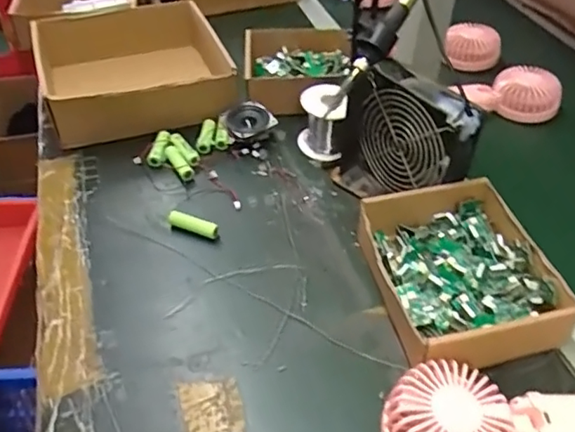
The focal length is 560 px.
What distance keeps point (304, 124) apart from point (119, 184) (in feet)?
0.734

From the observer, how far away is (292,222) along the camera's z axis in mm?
569

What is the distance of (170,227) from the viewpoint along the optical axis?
56.6 centimetres

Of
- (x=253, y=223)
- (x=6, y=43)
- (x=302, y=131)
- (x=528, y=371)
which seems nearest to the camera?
(x=528, y=371)

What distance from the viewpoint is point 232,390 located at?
44.0cm

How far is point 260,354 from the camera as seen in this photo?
1.511 ft

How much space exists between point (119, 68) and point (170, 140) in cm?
27.4

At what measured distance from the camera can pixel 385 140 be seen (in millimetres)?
566

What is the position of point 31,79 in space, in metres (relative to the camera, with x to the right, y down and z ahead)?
(-0.664, -0.358, 1.517)

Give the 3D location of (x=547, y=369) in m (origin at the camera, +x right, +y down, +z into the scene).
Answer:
(0.210, 0.125, 0.443)

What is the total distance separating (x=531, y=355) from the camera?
452 mm

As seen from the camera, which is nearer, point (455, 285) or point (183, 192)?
point (455, 285)

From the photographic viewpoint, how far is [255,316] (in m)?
0.483

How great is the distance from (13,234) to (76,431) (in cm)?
81.2

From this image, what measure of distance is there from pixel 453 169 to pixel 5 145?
111.5 centimetres

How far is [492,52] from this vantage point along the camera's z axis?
79.9cm

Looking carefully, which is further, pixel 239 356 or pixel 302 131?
pixel 302 131

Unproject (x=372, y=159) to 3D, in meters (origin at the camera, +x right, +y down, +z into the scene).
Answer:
(0.089, -0.060, 0.584)

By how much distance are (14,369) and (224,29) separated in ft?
2.033

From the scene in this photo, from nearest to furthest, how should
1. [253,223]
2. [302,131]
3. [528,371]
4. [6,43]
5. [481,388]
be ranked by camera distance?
[481,388]
[528,371]
[253,223]
[302,131]
[6,43]

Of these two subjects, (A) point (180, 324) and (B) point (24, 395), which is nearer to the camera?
(A) point (180, 324)

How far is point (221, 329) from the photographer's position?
0.479 metres

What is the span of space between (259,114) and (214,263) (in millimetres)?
216
